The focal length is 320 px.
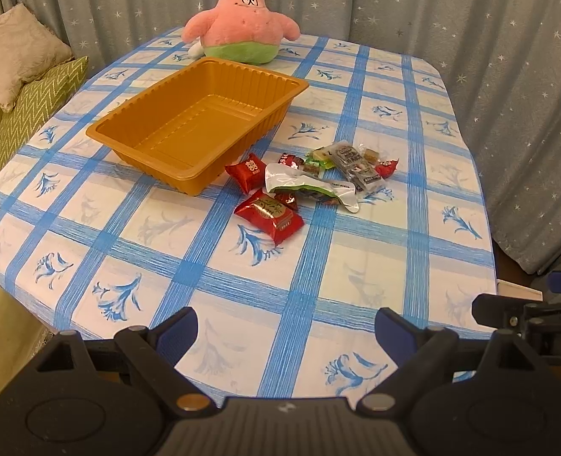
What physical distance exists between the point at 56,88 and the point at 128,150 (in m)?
0.838

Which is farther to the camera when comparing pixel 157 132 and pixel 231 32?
pixel 231 32

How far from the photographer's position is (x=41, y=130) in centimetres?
47.4

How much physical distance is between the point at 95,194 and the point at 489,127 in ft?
3.753

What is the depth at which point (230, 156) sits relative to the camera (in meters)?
0.394

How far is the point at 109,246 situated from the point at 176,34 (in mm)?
764

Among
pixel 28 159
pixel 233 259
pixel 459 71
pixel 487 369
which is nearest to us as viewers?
pixel 487 369

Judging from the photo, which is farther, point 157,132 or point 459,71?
point 459,71

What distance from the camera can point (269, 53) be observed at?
1.932ft

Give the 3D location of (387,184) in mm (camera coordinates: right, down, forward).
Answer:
(146, -60, 410)

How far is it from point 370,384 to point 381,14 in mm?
935

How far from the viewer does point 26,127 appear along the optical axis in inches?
30.84

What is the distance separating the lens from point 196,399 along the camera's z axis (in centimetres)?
6.0

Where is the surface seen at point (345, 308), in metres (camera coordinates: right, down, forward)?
(0.063, 0.078, 0.298)

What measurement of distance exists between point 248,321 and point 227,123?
0.326 metres

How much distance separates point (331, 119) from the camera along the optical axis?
498mm

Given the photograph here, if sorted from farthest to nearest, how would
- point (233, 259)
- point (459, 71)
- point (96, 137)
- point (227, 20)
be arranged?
point (459, 71), point (227, 20), point (96, 137), point (233, 259)

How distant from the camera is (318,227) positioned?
0.359 m

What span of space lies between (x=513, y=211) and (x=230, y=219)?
1.294 m

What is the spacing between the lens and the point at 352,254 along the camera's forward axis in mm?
337

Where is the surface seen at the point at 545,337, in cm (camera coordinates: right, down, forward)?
(12.6, 5.1, 10.4)

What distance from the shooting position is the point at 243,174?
370 millimetres

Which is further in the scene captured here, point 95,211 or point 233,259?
point 95,211
